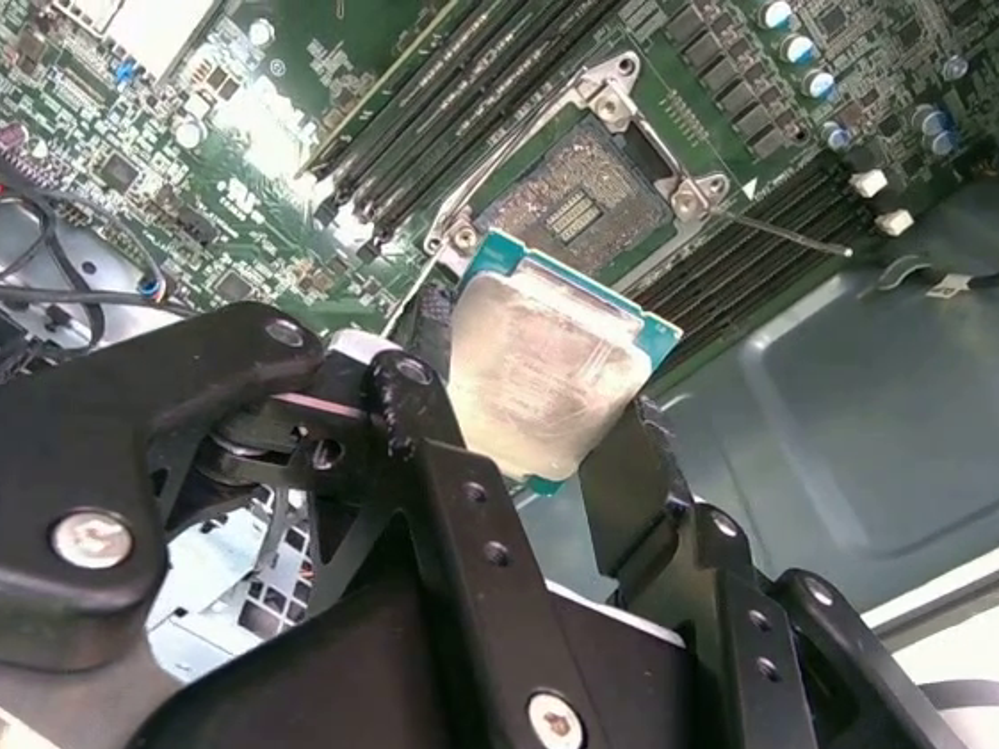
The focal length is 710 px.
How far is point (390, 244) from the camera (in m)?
0.280
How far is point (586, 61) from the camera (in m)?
0.239
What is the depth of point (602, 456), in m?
0.152
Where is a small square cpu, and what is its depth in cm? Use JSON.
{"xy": [542, 365], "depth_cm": 14.3}
